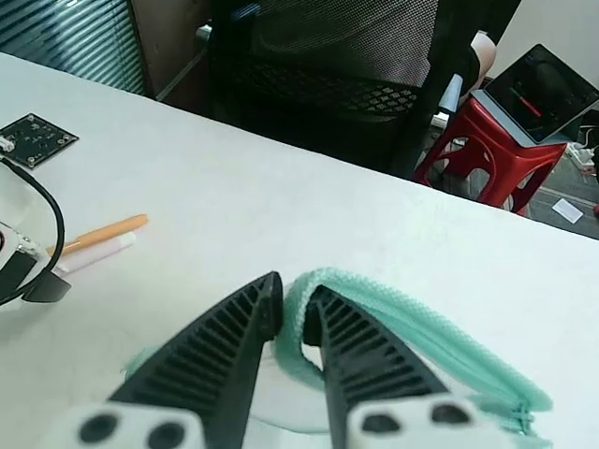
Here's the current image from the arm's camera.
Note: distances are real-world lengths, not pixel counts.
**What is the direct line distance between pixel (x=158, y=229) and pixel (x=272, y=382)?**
About 18.7 centimetres

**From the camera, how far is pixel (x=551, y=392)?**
About 41.0 centimetres

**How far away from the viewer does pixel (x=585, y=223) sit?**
About 194.9 centimetres

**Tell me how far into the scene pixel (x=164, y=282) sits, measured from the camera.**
About 38.3 centimetres

